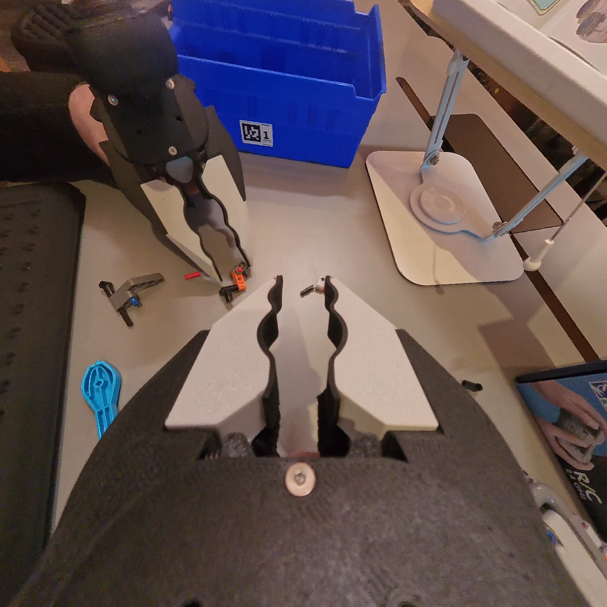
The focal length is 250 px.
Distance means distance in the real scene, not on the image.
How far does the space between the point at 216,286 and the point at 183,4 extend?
1.386 ft

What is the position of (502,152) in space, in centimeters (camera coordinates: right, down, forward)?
(32.7, -24.8, 41.8)

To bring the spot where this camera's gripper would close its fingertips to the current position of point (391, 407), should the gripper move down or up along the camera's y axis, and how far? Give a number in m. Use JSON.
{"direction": "down", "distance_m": 0.042}

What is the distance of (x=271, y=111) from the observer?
296 mm

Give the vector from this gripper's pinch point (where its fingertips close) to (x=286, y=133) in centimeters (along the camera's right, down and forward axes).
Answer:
(-2.2, -20.0, 17.0)

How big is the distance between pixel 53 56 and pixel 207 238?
357mm

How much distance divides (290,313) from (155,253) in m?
0.161

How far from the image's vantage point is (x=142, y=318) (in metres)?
0.247

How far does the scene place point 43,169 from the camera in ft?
0.947

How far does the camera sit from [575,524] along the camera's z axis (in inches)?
4.54

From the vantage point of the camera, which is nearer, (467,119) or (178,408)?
(178,408)

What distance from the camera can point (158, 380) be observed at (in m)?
0.073

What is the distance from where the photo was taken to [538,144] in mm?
1684

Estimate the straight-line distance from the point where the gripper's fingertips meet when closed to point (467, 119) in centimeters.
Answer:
51.4

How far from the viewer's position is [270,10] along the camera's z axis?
0.361 m

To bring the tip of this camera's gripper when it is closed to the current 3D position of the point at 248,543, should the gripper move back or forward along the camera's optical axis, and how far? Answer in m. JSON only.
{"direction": "back", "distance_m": 0.111}

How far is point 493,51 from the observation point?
19.6cm

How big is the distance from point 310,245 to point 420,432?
10.32 inches

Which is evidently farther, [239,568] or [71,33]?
[71,33]

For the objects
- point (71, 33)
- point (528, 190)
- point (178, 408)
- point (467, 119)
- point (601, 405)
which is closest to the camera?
point (178, 408)

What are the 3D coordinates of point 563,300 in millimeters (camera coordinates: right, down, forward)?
(314, -3, 308)

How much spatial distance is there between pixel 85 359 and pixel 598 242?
2.081 feet

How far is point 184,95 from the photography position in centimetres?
18.9

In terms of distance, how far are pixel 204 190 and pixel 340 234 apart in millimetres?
161

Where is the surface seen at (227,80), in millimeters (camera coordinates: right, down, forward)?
(-80, -235, 269)

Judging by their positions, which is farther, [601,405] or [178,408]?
[601,405]

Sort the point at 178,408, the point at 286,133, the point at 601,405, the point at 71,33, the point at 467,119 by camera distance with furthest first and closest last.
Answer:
the point at 467,119, the point at 286,133, the point at 601,405, the point at 71,33, the point at 178,408
